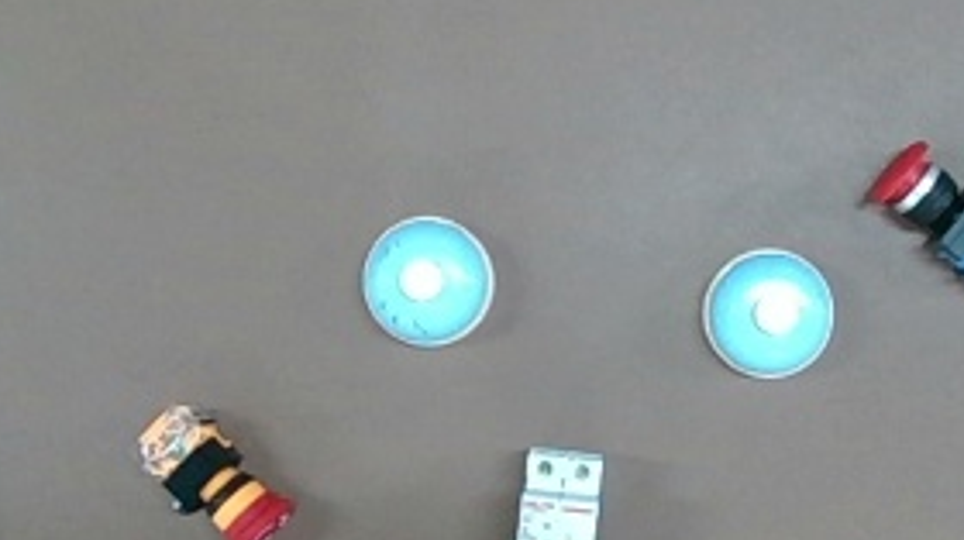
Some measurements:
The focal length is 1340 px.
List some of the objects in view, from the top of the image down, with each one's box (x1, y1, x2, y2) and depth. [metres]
light blue round disc: [362, 217, 496, 347], 0.634 m
light blue round disc: [702, 248, 833, 378], 0.631 m

